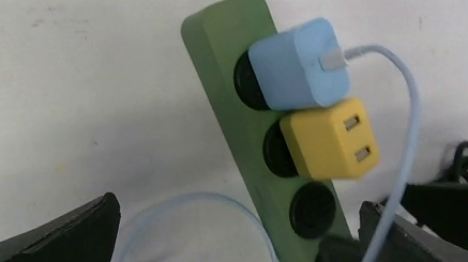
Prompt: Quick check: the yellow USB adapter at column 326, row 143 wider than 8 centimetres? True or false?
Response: False

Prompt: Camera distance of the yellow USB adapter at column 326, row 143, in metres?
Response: 0.219 metres

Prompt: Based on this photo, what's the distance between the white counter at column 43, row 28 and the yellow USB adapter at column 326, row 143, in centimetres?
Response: 15.5 centimetres

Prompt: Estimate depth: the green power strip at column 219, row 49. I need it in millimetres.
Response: 231 millimetres

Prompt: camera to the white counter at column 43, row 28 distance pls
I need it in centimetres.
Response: 20.9 centimetres

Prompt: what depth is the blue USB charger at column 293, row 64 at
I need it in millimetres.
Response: 211 millimetres

